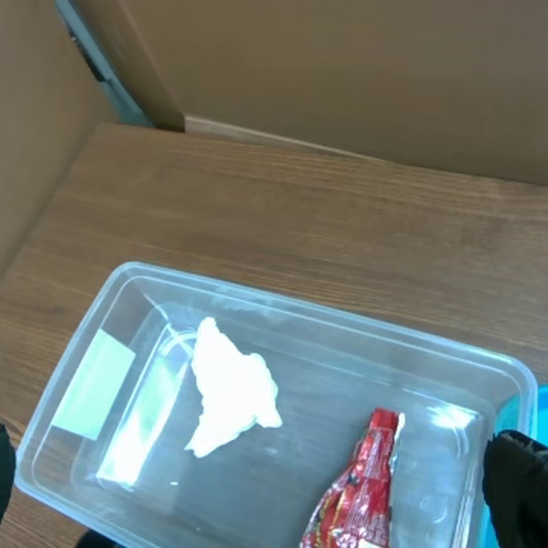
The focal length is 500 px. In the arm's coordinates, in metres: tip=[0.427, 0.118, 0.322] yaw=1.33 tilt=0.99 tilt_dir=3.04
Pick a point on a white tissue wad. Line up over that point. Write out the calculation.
White tissue wad: at (235, 381)
Where the gripper would land: (335, 527)
Gap right in the image ≈ -0.070 m
Gap up in the image ≈ 0.104 m
Image right, in the arm's axes = (cos(yaw), sin(yaw)) = (cos(1.33), sin(1.33)) = (0.238, 0.971)
Image up, in the arm's axes = (-sin(yaw), cos(yaw)) = (-0.971, 0.238)
Move = gap right * image right + gap up * image up = -0.070 * (0.238, 0.971) + 0.104 * (-0.971, 0.238) = (-0.118, -0.043) m
New position = tip + move = (0.427, 0.118) + (-0.118, -0.043) = (0.309, 0.075) m
Length of the move = sqrt((-0.118)^2 + (-0.043)^2) = 0.126 m
Lined up already (within 0.02 m)? 0.126 >= 0.02, so no
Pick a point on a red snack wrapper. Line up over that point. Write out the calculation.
Red snack wrapper: at (349, 524)
Where the gripper would land: (335, 527)
Gap right in the image ≈ 0.010 m
Gap up in the image ≈ 0.002 m
Image right, in the arm's axes = (cos(yaw), sin(yaw)) = (cos(1.33), sin(1.33)) = (0.238, 0.971)
Image up, in the arm's axes = (-sin(yaw), cos(yaw)) = (-0.971, 0.238)
Move = gap right * image right + gap up * image up = 0.010 * (0.238, 0.971) + 0.002 * (-0.971, 0.238) = (0.000, 0.010) m
New position = tip + move = (0.427, 0.118) + (0.000, 0.010) = (0.427, 0.128) m
Length of the move = sqrt(0.000^2 + 0.010^2) = 0.010 m
Lined up already (within 0.02 m)? 0.010 < 0.02, so yes
